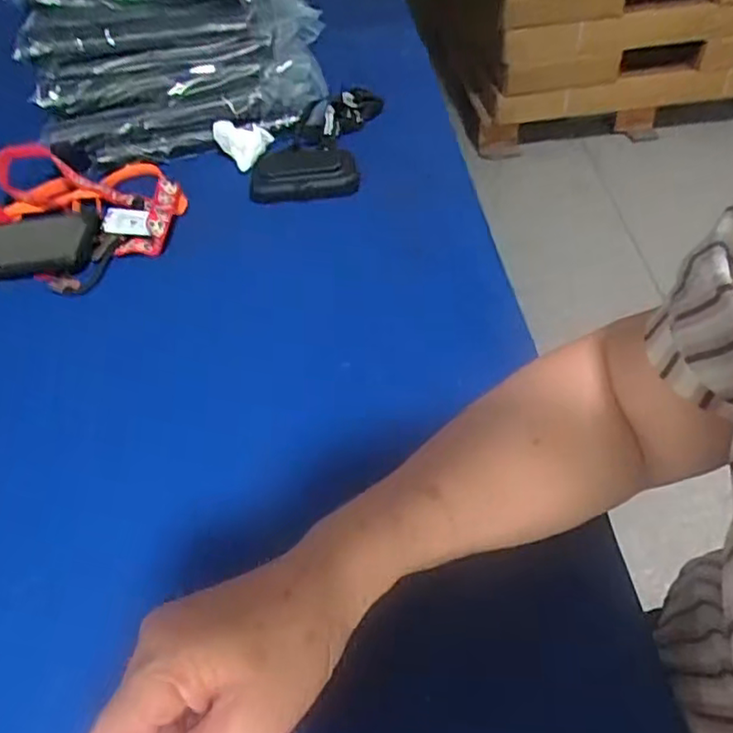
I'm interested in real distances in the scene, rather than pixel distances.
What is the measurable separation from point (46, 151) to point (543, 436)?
1.980 feet

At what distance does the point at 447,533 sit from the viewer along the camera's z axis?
32.5cm

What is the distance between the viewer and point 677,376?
31.5 cm

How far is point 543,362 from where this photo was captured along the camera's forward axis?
0.385 meters

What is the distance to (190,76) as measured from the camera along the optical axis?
705mm

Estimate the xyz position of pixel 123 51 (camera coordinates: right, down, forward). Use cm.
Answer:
(-26.4, -34.2, 68.7)

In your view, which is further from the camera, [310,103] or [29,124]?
[310,103]

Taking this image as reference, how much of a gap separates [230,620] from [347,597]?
0.055 m

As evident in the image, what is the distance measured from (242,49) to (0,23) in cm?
23.7

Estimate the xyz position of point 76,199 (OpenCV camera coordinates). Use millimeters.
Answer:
(-299, -172, 653)

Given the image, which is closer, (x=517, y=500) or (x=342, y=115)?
(x=517, y=500)

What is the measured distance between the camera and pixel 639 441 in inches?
14.29

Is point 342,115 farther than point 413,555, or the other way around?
point 342,115

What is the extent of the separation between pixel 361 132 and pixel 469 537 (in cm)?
55.4

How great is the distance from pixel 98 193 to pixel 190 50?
0.625 feet

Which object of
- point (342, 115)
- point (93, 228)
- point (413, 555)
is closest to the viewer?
point (413, 555)

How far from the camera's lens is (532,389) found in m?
0.364

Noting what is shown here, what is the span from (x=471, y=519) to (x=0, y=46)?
65.1cm

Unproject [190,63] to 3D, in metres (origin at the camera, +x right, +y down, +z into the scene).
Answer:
(-0.195, -0.336, 0.701)

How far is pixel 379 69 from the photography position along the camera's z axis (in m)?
1.005

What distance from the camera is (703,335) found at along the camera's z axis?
28.8cm

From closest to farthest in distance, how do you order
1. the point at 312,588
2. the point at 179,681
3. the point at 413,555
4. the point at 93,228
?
the point at 179,681 → the point at 312,588 → the point at 413,555 → the point at 93,228

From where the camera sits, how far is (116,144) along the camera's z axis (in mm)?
697
